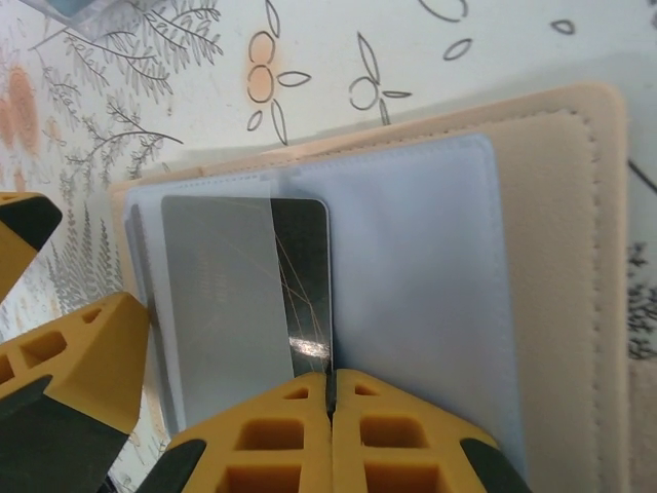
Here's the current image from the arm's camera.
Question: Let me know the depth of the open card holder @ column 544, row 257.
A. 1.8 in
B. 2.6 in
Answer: B

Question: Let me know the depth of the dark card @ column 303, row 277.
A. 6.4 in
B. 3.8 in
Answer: B

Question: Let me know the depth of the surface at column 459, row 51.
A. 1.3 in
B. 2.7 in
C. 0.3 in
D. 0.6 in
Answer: B

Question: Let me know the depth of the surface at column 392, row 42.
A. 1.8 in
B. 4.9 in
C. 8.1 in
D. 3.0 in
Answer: D

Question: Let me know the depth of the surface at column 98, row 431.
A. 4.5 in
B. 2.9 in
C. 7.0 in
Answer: A

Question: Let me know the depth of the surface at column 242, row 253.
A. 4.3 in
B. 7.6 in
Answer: A

